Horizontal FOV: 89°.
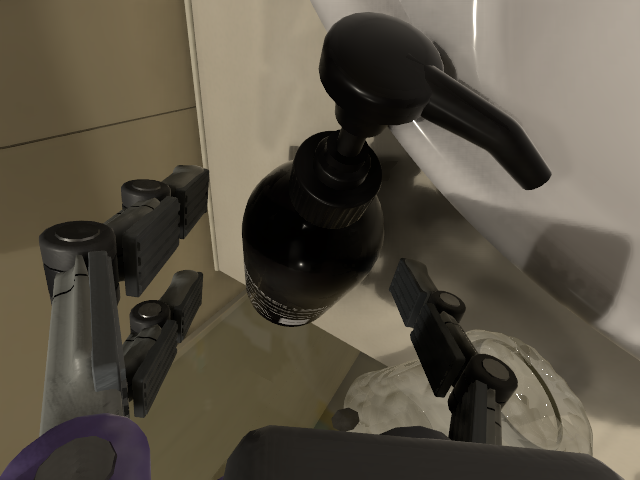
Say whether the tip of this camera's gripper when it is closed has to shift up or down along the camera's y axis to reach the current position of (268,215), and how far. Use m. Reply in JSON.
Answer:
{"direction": "up", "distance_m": 0.025}

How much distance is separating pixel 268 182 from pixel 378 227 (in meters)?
0.048

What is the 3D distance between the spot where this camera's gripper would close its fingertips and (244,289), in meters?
0.270

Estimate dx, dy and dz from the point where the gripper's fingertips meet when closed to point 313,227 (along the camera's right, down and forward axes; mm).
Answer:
(5, -20, -35)

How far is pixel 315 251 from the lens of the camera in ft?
0.395

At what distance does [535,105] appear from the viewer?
0.302 feet

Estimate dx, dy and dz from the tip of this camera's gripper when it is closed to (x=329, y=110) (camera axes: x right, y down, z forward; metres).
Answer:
(0.013, -0.091, 0.038)

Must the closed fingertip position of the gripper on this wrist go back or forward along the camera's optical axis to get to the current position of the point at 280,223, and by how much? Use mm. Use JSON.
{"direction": "back", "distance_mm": 32}

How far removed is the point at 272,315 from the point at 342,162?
12.9cm

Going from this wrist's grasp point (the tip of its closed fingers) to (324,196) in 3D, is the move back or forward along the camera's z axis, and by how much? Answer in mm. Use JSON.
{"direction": "back", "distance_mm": 53}

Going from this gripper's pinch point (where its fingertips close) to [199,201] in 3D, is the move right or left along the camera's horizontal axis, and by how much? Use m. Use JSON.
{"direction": "left", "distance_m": 0.042}

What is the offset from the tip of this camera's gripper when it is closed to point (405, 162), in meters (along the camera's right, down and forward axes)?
(0.055, -0.058, 0.028)

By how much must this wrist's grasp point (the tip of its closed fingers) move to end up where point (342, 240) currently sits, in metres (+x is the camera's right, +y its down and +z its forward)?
(0.016, -0.015, -0.032)

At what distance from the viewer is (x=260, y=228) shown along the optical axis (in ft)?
0.415

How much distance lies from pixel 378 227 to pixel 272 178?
47mm

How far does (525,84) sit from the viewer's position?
0.299 ft

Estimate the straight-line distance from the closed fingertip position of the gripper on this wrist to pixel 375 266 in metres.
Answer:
0.087

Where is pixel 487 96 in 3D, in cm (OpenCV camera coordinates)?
(4.3, -3.7, 8.4)

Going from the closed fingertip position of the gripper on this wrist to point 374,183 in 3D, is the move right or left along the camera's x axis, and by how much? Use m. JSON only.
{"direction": "right", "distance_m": 0.026}

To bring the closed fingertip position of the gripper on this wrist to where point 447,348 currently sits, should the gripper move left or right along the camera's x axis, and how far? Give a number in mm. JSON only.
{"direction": "right", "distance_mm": 53}
